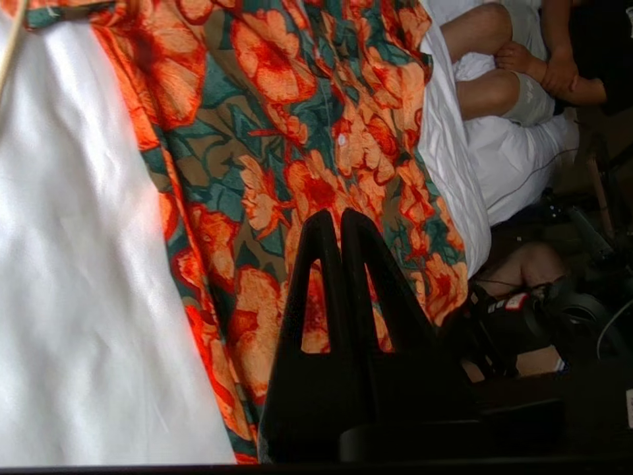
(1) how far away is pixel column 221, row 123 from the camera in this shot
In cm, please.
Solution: 34.4 cm
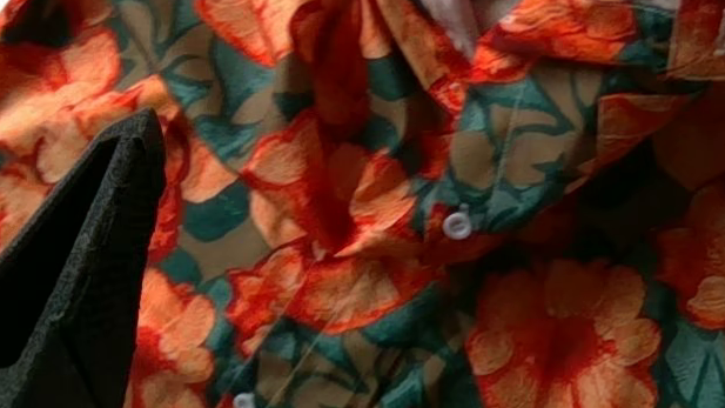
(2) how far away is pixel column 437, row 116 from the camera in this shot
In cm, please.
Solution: 37.9 cm
